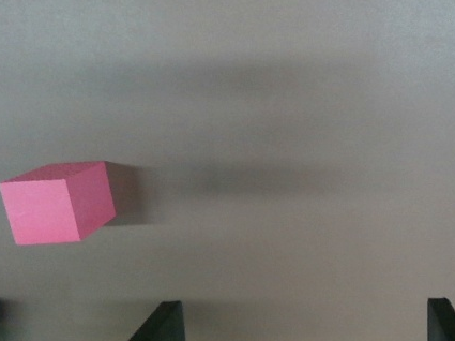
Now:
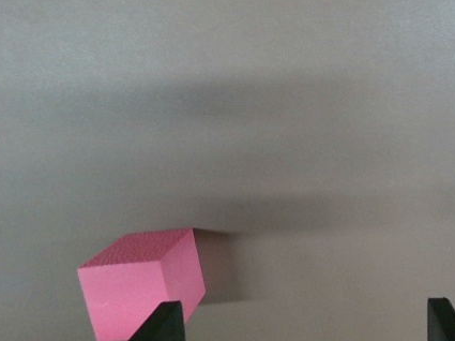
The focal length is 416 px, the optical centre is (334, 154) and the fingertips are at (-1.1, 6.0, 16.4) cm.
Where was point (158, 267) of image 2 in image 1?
[64, 184]
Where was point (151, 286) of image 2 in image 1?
[58, 200]
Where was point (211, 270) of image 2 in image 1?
[120, 198]
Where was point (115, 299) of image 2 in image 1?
[29, 210]
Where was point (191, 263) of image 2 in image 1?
[100, 189]
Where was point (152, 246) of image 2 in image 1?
[65, 171]
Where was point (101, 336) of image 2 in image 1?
[18, 238]
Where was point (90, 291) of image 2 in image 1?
[9, 202]
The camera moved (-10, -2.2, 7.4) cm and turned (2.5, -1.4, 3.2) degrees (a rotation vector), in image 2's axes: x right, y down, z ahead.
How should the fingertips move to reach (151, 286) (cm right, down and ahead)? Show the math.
Same point in image 1: (58, 200)
Lens distortion: small
With the camera's turn undone = (58, 200) rotated by (-2.5, 1.4, -3.2) degrees = (74, 233)
Disparity in x = 74 - 151 = -77 px
Pixels from centre = 74 - 334 = -260 px
Depth = (focal length * move right - pixels from centre * move ahead) / disparity = (416 * (-10) - (-260) * 7.4) / (-77) = (-4160 - (-1924)) / (-77) = -2236 / (-77) = 29.0 cm
Right of the camera ≈ -12.9 cm
Down from the camera ≈ 9.4 cm
Offset = (right, down, depth) - fingertips = (-12.9, 9.4, 29.0) - (-1.1, 6.0, 16.4) = (-11.8, 3.4, 12.6) cm
Between the fingers? no
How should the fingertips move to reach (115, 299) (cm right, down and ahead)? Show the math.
Same point in image 1: (29, 210)
Lens distortion: small
With the camera's turn undone = (29, 210) rotated by (-2.5, 1.4, -3.2) degrees = (46, 244)
Disparity in x = 46 - 115 = -69 px
Pixels from centre = 46 - 334 = -288 px
Depth = (focal length * move right - pixels from centre * move ahead) / disparity = (416 * (-10) - (-288) * 7.4) / (-69) = (-4160 - (-2131.2)) / (-69) = -2028.8 / (-69) = 29.4 cm
Right of the camera ≈ -15.7 cm
Down from the camera ≈ 10.4 cm
Offset = (right, down, depth) - fingertips = (-15.7, 10.4, 29.4) - (-1.1, 6.0, 16.4) = (-14.6, 4.4, 13.0) cm
Between the fingers? no
